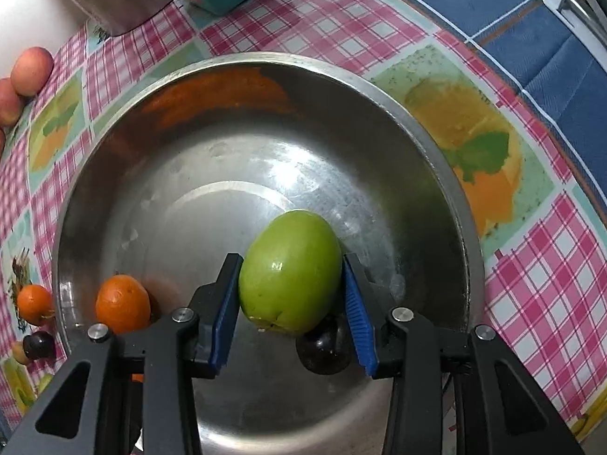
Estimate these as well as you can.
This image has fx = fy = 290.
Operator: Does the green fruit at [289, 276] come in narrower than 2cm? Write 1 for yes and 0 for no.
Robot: 0
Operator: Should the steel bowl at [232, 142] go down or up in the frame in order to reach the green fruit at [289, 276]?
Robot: down
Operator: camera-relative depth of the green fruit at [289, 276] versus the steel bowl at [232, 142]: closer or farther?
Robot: closer
